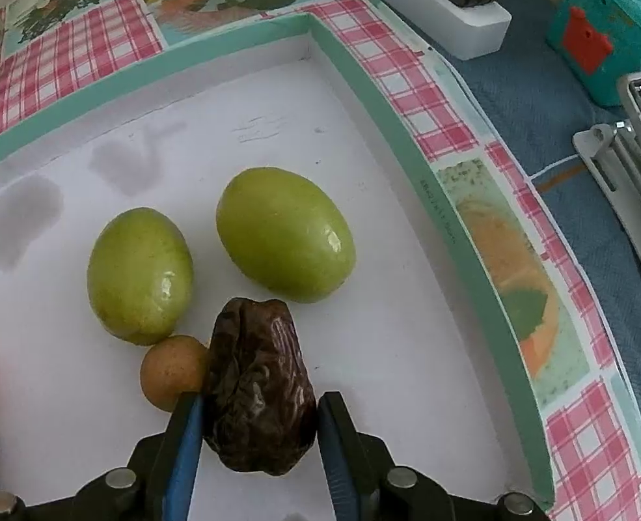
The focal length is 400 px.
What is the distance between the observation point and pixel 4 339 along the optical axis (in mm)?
138

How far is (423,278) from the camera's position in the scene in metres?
0.157

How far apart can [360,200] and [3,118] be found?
0.221m

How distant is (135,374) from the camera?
0.138 metres

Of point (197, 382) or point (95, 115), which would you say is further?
point (95, 115)

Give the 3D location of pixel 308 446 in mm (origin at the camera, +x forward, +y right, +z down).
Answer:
(111, -2, 56)

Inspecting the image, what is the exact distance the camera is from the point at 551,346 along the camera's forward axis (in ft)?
0.502

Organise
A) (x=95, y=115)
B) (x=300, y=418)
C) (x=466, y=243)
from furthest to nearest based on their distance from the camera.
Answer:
(x=95, y=115) > (x=466, y=243) > (x=300, y=418)

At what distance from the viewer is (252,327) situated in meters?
0.114

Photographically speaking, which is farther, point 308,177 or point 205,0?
point 205,0

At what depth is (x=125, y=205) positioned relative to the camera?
16.2 cm

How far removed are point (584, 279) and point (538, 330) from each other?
0.136 feet

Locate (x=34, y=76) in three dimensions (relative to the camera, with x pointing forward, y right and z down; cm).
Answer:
(19.5, -18.1, -13.0)

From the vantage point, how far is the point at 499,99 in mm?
200

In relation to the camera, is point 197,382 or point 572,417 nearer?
point 197,382

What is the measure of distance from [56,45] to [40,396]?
0.796ft

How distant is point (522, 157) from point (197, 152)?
16.2cm

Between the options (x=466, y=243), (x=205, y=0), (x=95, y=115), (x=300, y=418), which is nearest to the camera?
(x=300, y=418)

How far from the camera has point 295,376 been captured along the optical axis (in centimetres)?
11.1

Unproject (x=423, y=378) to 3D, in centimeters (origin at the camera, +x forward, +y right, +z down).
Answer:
(14.4, 4.0, 4.3)

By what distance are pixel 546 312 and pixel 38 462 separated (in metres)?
0.232

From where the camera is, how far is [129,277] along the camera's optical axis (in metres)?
0.117

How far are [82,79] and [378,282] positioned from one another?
0.655 feet
